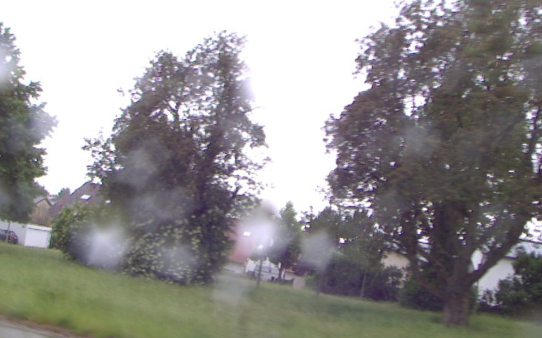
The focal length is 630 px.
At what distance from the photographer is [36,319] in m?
10.1

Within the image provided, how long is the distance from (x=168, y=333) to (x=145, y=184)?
19666 millimetres

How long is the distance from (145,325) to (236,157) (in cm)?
1917

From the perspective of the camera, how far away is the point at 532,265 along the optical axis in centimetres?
3788

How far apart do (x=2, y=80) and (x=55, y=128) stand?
258cm

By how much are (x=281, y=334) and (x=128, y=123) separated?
60.0ft

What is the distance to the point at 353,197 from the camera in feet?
75.7

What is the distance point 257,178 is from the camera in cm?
2763

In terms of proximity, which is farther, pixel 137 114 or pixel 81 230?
pixel 81 230

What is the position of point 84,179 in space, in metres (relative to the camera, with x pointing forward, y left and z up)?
(24.92, 7.37, -0.41)

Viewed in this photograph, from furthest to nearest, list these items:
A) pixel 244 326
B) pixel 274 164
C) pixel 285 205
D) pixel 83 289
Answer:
pixel 285 205 > pixel 274 164 > pixel 83 289 > pixel 244 326

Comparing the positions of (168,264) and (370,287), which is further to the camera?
(370,287)

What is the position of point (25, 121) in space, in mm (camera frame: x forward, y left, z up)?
(24022, 9254, 1701)

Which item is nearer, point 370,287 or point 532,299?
point 532,299

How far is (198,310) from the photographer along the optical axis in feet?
45.5

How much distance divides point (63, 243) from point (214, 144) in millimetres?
11109

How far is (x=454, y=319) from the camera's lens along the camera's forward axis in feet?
69.1

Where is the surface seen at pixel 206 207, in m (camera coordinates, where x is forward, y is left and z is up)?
(26.13, 2.68, -1.55)

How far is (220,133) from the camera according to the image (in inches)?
924

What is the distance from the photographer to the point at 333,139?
21255 millimetres

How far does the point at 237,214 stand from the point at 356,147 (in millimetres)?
6894

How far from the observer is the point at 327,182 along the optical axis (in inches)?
985

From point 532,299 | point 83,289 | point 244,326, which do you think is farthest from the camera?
point 532,299
